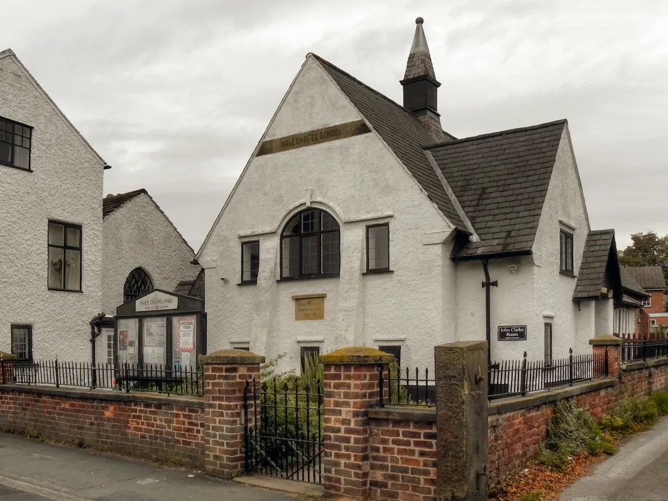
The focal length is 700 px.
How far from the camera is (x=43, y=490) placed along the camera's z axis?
346 inches

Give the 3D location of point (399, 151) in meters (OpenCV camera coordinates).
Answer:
(1.58, -2.39, 17.14)

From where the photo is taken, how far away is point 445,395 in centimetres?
735

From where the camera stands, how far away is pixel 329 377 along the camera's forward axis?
8.27 meters

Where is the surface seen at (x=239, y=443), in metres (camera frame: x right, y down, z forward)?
(-1.25, 2.55, 9.24)

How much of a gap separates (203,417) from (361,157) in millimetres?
9210

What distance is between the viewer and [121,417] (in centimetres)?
1074

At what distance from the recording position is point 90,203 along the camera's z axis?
62.7ft

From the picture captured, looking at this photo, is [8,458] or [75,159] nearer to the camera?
[8,458]

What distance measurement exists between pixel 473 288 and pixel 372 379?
8.50 meters

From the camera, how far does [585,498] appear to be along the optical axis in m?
8.21

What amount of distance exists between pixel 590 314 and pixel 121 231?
43.8ft

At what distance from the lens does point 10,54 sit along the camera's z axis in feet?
56.8

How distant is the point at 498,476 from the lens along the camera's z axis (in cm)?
816

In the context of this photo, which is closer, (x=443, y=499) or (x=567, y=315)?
(x=443, y=499)

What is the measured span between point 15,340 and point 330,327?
765 centimetres

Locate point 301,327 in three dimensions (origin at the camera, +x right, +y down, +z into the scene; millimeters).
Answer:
(-821, 1927, 17653)

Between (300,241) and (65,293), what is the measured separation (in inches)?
246

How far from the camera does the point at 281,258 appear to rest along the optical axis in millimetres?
18335

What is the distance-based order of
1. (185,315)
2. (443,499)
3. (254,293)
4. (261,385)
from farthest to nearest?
(254,293) → (185,315) → (261,385) → (443,499)

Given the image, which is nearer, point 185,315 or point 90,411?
point 90,411

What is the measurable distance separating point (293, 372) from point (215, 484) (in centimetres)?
744

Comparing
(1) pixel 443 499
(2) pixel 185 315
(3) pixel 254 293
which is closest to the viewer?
(1) pixel 443 499
